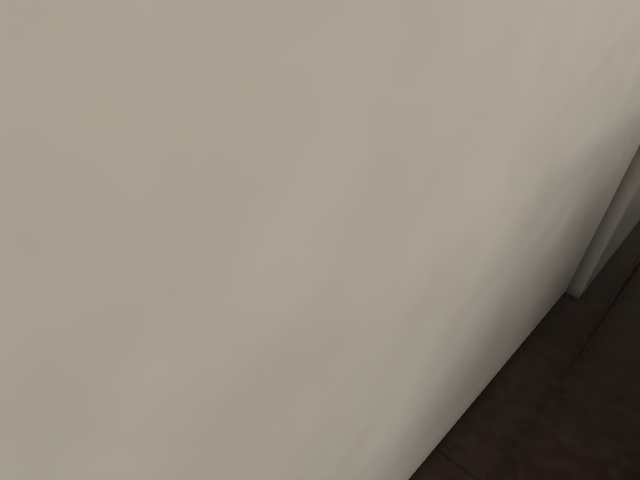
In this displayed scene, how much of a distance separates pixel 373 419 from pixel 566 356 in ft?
3.814

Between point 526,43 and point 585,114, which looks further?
point 585,114

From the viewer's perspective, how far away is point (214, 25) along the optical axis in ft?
0.881

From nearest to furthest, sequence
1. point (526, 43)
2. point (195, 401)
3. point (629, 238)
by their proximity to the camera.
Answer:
point (195, 401) → point (526, 43) → point (629, 238)

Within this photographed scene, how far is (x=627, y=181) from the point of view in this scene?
1799mm

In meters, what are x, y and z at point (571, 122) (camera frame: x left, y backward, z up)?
(-0.403, -0.917, 0.188)

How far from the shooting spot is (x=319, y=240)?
447 mm

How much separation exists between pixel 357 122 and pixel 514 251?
721mm

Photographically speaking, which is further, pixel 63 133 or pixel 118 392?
pixel 118 392

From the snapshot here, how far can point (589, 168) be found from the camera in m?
1.249

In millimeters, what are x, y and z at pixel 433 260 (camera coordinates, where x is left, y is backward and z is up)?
(-138, -695, -25)

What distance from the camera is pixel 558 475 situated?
4.553 ft

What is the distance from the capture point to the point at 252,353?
44.8cm

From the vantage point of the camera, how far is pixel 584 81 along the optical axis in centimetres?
85.9

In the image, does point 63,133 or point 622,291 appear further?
point 622,291

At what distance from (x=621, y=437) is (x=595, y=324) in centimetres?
48.3

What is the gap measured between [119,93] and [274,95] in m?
0.101

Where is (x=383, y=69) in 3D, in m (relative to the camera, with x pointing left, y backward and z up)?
(-0.045, -0.402, 0.120)

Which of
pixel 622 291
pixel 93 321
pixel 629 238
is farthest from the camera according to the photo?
pixel 629 238

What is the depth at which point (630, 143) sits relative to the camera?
1572 millimetres

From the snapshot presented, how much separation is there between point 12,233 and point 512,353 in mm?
1672

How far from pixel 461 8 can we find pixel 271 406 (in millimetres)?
376

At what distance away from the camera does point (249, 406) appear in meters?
0.488
